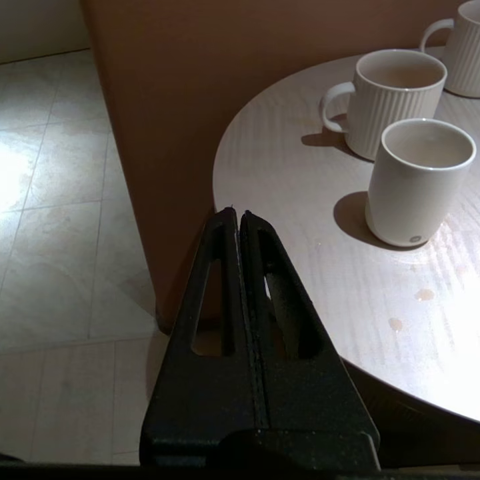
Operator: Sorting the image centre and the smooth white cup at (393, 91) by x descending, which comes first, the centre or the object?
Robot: The object
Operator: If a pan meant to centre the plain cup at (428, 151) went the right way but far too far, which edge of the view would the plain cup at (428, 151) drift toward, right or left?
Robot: Left
